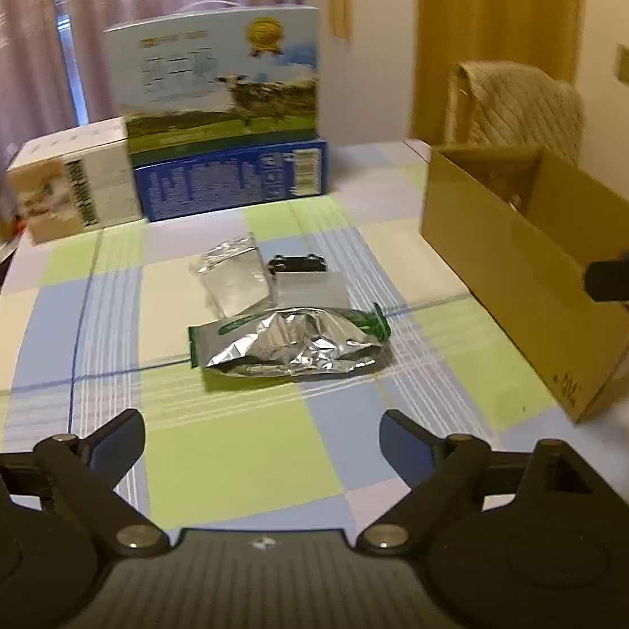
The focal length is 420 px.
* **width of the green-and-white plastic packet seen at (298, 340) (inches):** 2.4
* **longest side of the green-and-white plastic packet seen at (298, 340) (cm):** 18.3
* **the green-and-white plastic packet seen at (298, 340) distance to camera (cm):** 37.9
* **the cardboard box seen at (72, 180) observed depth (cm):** 53.1
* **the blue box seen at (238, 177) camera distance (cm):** 58.3
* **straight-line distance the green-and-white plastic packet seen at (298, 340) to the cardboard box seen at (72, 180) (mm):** 397
